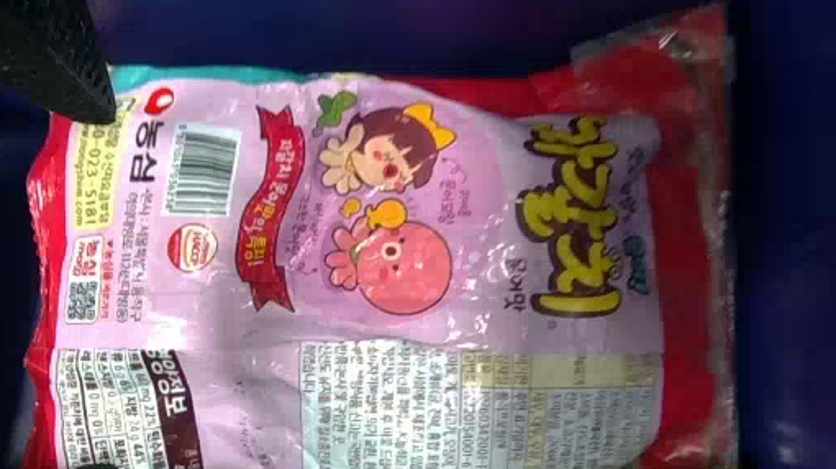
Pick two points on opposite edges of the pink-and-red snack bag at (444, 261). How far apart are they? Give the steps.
Real span ≈ 21.1 cm
Endpoints: (42, 273), (722, 254)
Span in the image = √((722 − 42)² + (273 − 254)²) = 680 px
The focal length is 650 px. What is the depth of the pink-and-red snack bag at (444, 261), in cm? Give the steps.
Depth = focal length × real span / span in the image = 650 × 21.1 / 680 = 20.2 cm
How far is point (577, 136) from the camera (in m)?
0.19
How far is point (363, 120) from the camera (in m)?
0.20
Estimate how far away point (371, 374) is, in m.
0.18
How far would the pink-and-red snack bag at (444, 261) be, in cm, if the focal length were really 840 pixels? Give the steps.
Depth = focal length × real span / span in the image = 840 × 21.1 / 680 = 26.1 cm
